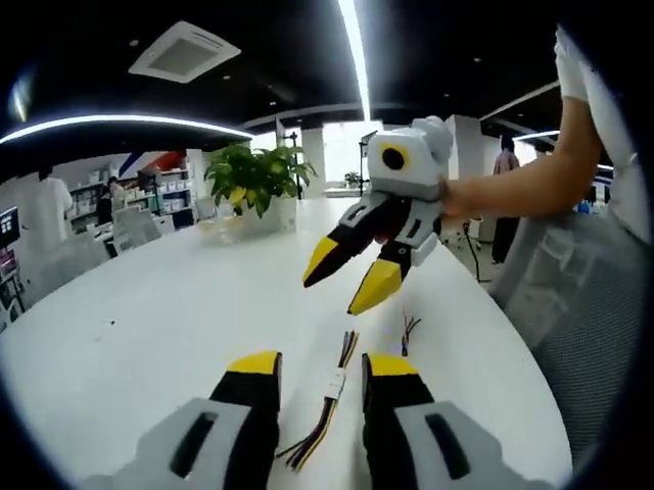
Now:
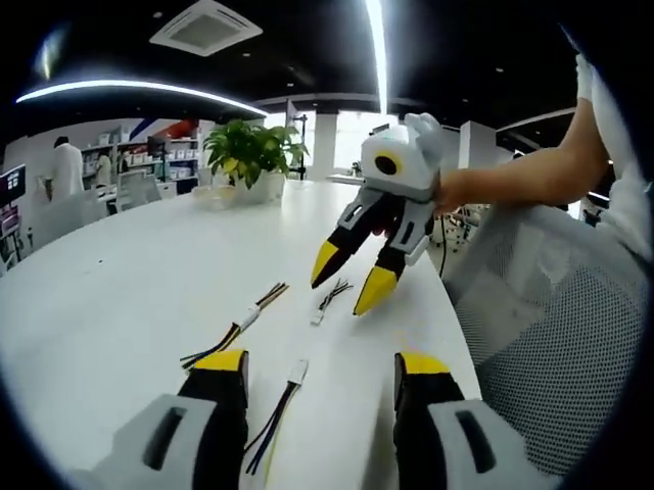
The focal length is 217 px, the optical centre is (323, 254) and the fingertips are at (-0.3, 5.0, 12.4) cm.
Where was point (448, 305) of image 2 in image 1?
[495, 308]
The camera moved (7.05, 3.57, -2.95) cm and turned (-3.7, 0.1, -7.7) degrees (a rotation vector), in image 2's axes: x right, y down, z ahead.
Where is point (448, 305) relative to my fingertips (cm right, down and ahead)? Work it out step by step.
Same point in image 1: (495, 308)
Lens distortion: too large to triangulate
Depth ≈ 24.5 cm
Right of the camera ≈ 16.3 cm
Down from the camera ≈ 6.8 cm
From the fingertips = (right, down, depth) − fingertips = (16.3, 6.8, 24.5) − (-0.3, 5.0, 12.4) = (16.6, 1.8, 12.1) cm
Is that point where the fingertips would close? no
